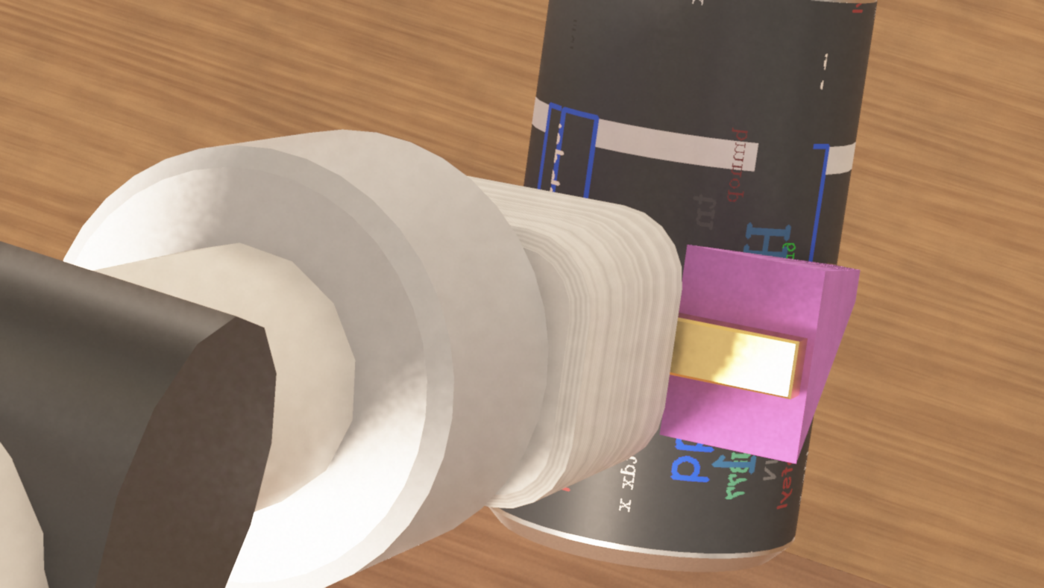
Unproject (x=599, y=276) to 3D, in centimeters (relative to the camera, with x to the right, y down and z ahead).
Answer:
(1.2, -0.3, 52.9)

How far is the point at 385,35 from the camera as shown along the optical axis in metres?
2.225

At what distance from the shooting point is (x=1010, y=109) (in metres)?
2.184

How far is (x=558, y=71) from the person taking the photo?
2.174 feet

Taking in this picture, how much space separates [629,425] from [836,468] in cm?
142.0

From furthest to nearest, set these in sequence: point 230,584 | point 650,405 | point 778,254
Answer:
point 778,254
point 650,405
point 230,584

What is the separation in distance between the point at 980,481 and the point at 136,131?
0.599 m

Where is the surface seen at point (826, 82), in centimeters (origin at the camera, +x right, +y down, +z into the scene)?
(6.0, -4.2, 65.4)

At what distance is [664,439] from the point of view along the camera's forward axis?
0.657 m

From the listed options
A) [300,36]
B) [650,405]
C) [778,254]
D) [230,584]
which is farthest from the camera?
[300,36]

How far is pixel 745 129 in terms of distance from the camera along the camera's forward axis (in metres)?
0.647

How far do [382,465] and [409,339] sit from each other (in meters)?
0.019

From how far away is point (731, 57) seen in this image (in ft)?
2.114

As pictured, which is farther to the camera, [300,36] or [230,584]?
[300,36]

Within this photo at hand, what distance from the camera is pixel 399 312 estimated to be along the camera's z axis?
48.3cm

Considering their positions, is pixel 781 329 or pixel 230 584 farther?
pixel 781 329

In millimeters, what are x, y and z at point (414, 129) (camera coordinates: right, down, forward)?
(-70, -107, 2161)

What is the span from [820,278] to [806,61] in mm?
96

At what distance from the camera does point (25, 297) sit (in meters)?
0.413

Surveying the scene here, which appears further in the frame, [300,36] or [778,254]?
[300,36]

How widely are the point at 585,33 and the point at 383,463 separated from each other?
18.8cm

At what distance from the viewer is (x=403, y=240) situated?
48.4cm
